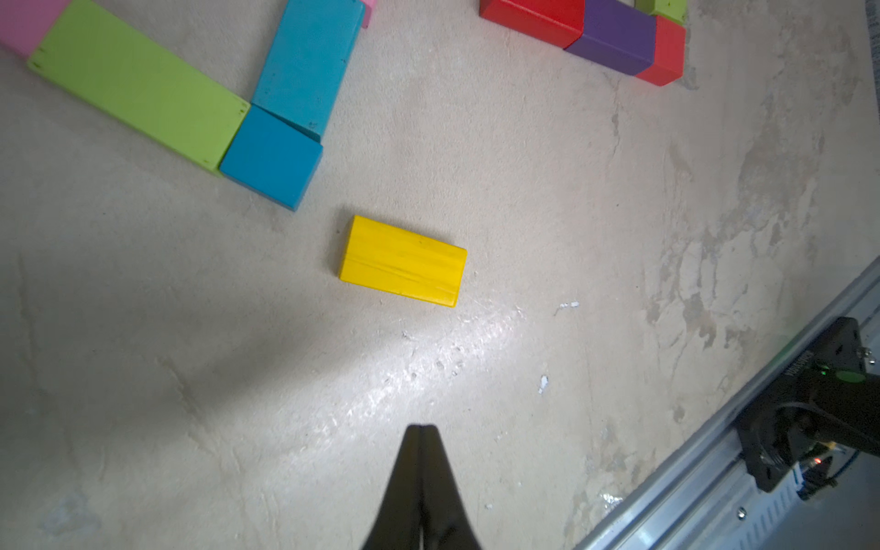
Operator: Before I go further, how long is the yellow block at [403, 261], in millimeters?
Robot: Looks like 57 millimeters.
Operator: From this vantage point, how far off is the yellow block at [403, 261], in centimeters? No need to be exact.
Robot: About 14 centimeters.
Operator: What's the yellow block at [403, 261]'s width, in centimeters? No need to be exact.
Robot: I'd say 3 centimeters.
